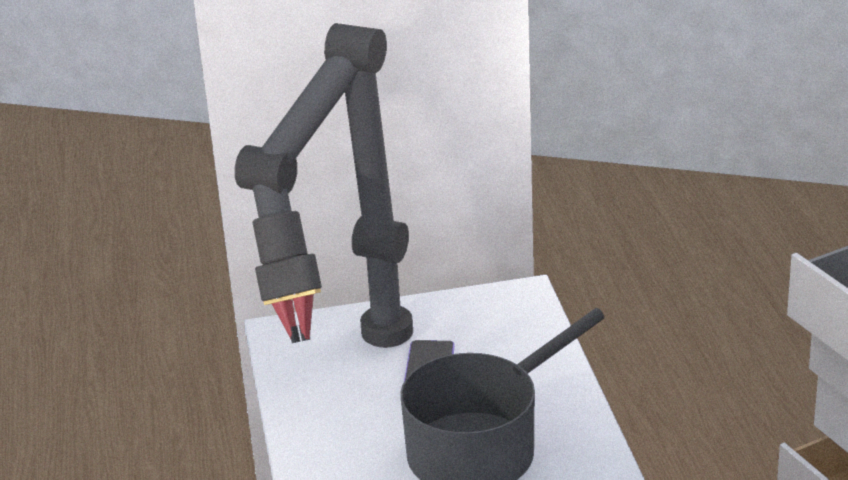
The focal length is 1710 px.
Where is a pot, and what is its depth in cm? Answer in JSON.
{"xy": [475, 407], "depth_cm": 266.7}
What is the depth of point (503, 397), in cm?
263.7
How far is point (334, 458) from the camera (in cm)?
260.0
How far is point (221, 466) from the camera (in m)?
4.067
